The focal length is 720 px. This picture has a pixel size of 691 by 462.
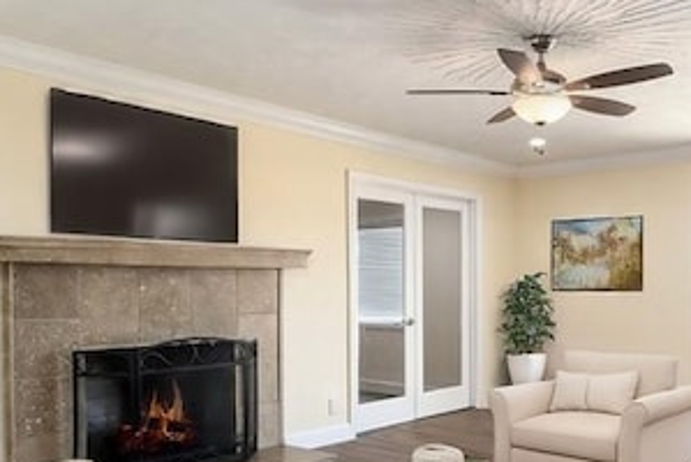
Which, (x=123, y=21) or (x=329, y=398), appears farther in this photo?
(x=329, y=398)

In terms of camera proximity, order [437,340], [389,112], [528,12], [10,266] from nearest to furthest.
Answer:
[528,12]
[10,266]
[389,112]
[437,340]

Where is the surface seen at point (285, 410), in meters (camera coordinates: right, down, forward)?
(-0.42, 1.34, 5.42)

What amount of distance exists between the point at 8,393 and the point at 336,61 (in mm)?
2553

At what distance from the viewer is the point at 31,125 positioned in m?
4.47

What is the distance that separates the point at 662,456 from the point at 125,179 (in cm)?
362

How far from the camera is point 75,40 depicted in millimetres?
4268

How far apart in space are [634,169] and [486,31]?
3716 mm

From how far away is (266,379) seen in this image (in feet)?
17.1

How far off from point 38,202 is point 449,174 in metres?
3.70

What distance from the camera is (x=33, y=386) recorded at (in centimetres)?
426

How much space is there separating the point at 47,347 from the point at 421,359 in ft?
11.1

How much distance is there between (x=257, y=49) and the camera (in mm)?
4219

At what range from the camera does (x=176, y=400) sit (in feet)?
15.6

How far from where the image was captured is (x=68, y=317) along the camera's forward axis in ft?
14.5

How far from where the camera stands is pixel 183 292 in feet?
16.1

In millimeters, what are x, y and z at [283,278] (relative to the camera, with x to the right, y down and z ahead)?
(-430, 366, 5486)

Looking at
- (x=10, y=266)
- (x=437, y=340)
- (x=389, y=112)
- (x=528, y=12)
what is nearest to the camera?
(x=528, y=12)

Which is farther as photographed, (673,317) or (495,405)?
(673,317)

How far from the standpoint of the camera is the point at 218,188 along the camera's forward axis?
16.9 ft

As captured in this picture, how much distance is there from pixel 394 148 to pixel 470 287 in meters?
1.73

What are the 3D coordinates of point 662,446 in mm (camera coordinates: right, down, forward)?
(1829, 1250, 3825)

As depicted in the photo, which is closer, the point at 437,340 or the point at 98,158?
the point at 98,158
